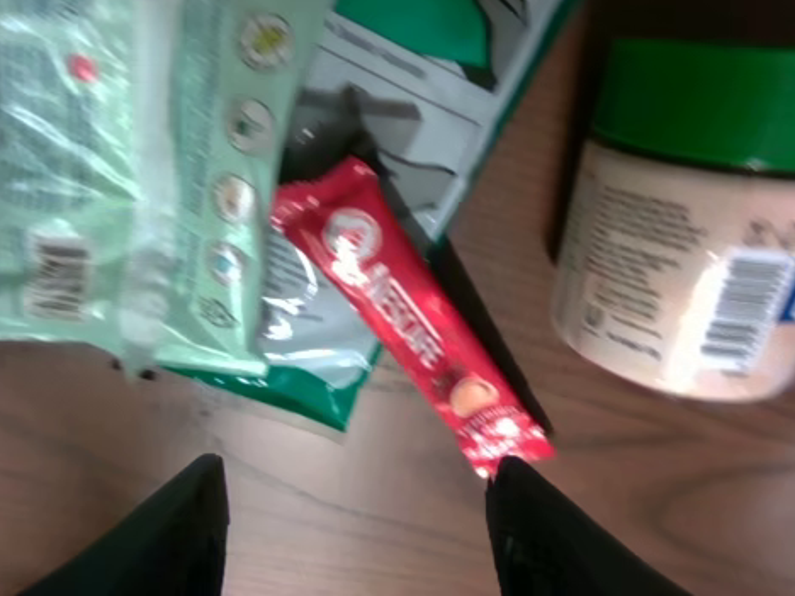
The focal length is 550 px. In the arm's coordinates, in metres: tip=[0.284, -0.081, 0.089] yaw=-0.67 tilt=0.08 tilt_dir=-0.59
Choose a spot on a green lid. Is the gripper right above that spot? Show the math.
Green lid: pixel (775, 111)
Going straight down, the gripper lands at: (330, 288)
Gap right in the picture: about 0.092 m
Gap up in the picture: about 0.056 m
Picture right, in the arm's axes = (cos(yaw), sin(yaw)) = (cos(-0.67), sin(-0.67)) = (0.784, -0.621)
Picture up, in the arm's axes = (-sin(yaw), cos(yaw)) = (0.621, 0.784)
Move = gap right * picture right + gap up * picture up = 0.092 * (0.784, -0.621) + 0.056 * (0.621, 0.784) = (0.107, -0.013) m
Goal = tip + move = (0.284, -0.081) + (0.107, -0.013) = (0.391, -0.094) m
Distance to move = sqrt(0.107^2 + (-0.013)^2) = 0.108 m
Lined up (within 0.02 m)? 0.108 >= 0.02, so no
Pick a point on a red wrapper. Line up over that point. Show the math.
Red wrapper: pixel (333, 216)
Going straight down, the gripper lands at: (330, 288)
Gap right in the picture: about 0.001 m
Gap up in the picture: about 0.023 m
Picture right, in the arm's axes = (cos(yaw), sin(yaw)) = (cos(-0.67), sin(-0.67)) = (0.784, -0.621)
Picture up, in the arm's axes = (-sin(yaw), cos(yaw)) = (0.621, 0.784)
Move = gap right * picture right + gap up * picture up = 0.001 * (0.784, -0.621) + 0.023 * (0.621, 0.784) = (0.015, 0.017) m
Goal = tip + move = (0.284, -0.081) + (0.015, 0.017) = (0.299, -0.064) m
Distance to move = sqrt(0.015^2 + 0.017^2) = 0.023 m
Lined up already (within 0.02 m)? 0.023 >= 0.02, so no
